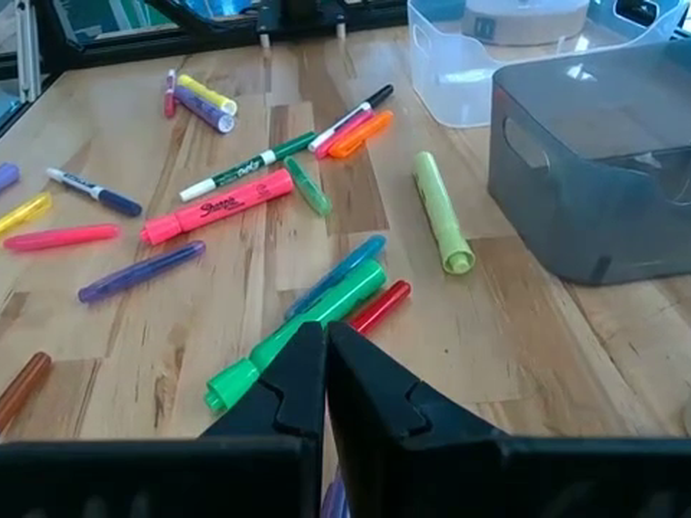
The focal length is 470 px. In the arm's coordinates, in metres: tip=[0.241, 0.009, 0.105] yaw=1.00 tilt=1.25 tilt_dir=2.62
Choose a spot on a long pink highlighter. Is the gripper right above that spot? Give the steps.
Long pink highlighter: pixel (272, 186)
Spot straight below the gripper: below the image
Error right in the image: about -0.035 m
Error up in the image: about 0.243 m
Image right, in the arm's axes = (cos(yaw), sin(yaw)) = (cos(1.00), sin(1.00)) = (0.540, 0.841)
Image up, in the arm's axes = (-sin(yaw), cos(yaw)) = (-0.841, 0.540)
Move = error right * image right + error up * image up = -0.035 * (0.540, 0.841) + 0.243 * (-0.841, 0.540) = (-0.223, 0.102) m
New position = tip + move = (0.241, 0.009) + (-0.223, 0.102) = (0.018, 0.111) m
Length of the move = sqrt((-0.223)^2 + 0.102^2) = 0.245 m
Lined up (within 0.02 m)? 0.245 >= 0.02, so no
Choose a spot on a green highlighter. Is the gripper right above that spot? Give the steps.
Green highlighter: pixel (228, 386)
Spot straight below the gripper: below the image
Error right in the image: about -0.054 m
Error up in the image: about 0.064 m
Image right, in the arm's axes = (cos(yaw), sin(yaw)) = (cos(1.00), sin(1.00)) = (0.540, 0.841)
Image up, in the arm's axes = (-sin(yaw), cos(yaw)) = (-0.841, 0.540)
Move = error right * image right + error up * image up = -0.054 * (0.540, 0.841) + 0.064 * (-0.841, 0.540) = (-0.083, -0.011) m
New position = tip + move = (0.241, 0.009) + (-0.083, -0.011) = (0.158, -0.002) m
Length of the move = sqrt((-0.083)^2 + (-0.011)^2) = 0.084 m
Lined up (within 0.02 m)? 0.084 >= 0.02, so no
